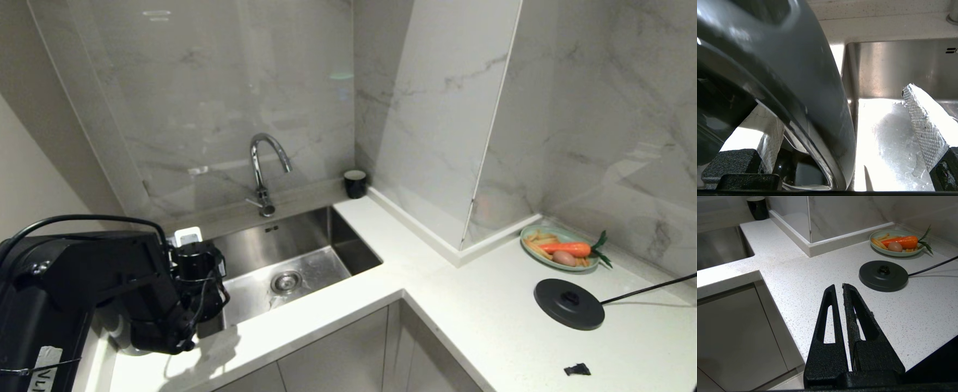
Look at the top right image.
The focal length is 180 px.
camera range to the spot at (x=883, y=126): 48.5cm
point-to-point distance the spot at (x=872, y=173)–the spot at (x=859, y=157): 4.8cm
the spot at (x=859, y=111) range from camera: 52.1cm
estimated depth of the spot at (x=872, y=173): 42.6cm
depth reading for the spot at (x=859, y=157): 45.2cm
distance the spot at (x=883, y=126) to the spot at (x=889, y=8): 29.7cm
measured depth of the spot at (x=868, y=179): 42.0cm
